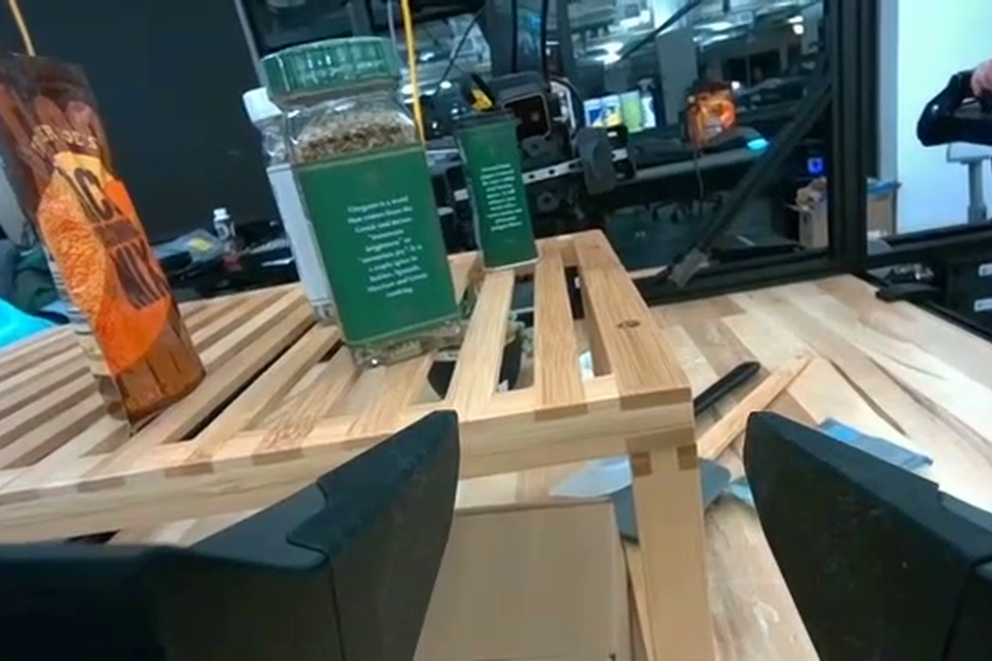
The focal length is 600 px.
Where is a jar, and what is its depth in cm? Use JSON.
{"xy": [355, 147], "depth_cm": 20.2}
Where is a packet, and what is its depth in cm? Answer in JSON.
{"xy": [28, 92], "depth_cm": 19.6}
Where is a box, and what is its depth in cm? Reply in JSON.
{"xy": [531, 584], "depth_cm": 27.1}
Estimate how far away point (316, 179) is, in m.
0.200
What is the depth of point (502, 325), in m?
0.240
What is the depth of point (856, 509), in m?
0.071
